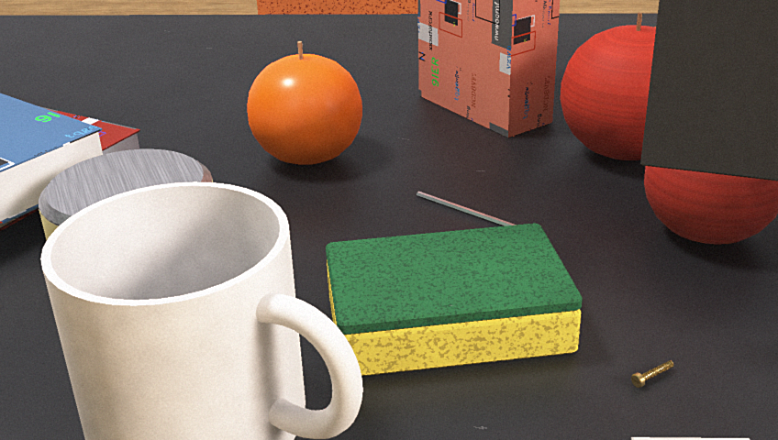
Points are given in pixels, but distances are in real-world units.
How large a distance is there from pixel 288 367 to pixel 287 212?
181 mm

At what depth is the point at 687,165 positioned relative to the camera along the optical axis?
13.82 inches

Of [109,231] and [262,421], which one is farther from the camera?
[109,231]

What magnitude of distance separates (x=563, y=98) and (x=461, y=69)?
0.085m

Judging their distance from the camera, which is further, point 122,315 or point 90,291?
point 90,291

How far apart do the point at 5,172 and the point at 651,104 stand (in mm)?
315

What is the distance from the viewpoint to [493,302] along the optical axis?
37.3 centimetres

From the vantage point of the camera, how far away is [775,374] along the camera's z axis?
37.2 centimetres

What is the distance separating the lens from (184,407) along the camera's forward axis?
1.005 ft

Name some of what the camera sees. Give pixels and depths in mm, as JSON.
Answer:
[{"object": "bolt", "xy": [641, 378], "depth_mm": 364}, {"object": "sponge", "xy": [452, 298], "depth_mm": 376}]

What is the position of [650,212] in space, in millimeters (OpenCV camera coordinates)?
(139, -4, 491)

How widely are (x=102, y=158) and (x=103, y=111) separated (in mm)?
163

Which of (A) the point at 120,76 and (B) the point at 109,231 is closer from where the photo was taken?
(B) the point at 109,231

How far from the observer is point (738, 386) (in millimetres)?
366

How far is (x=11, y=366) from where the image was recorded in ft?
1.283

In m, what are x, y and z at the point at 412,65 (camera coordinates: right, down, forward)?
(0.018, -0.117, 0.700)

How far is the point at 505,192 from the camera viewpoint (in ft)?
1.690

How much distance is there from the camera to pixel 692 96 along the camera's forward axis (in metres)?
0.338
